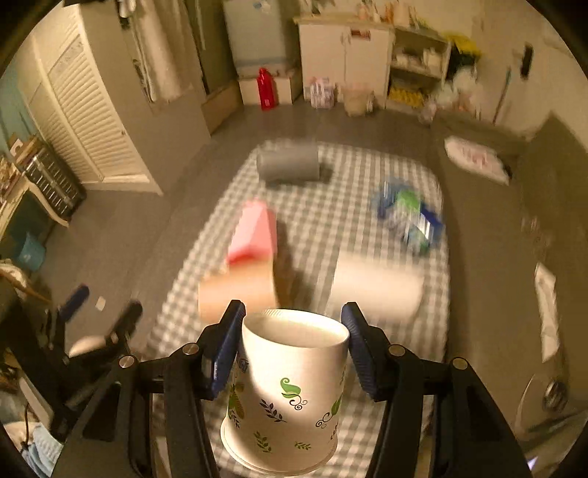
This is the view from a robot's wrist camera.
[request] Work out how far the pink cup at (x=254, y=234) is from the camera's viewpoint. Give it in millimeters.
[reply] roughly 271 millimeters
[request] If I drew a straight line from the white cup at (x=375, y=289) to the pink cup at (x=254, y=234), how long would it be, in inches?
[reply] roughly 6.0 inches
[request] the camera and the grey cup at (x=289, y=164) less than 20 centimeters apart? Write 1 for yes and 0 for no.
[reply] 0
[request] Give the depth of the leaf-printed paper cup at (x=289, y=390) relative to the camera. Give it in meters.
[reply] roughly 0.072 meters
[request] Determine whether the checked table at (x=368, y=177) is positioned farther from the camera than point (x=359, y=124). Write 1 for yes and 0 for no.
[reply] 0
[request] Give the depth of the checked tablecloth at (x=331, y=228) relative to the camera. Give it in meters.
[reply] roughly 0.340 meters
